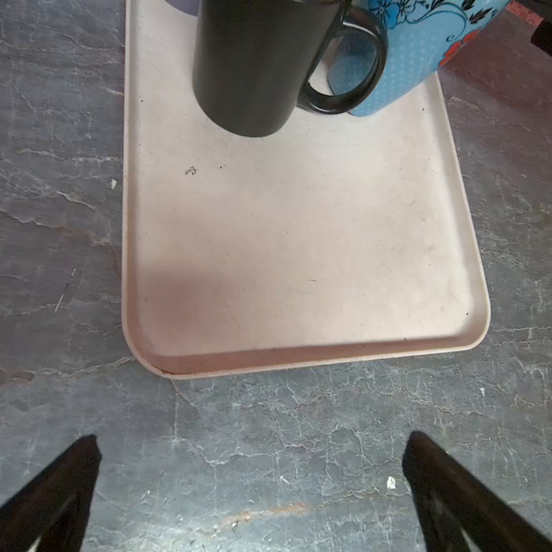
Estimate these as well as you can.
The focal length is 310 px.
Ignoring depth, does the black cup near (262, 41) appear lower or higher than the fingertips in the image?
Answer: The black cup near (262, 41) is higher in the image.
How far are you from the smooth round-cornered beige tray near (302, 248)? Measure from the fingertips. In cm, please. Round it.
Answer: The smooth round-cornered beige tray near (302, 248) is 15 cm away.
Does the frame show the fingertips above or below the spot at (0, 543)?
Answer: The fingertips appear above the spot at (0, 543) in the frame.
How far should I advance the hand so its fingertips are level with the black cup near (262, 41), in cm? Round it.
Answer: 14 cm or so.
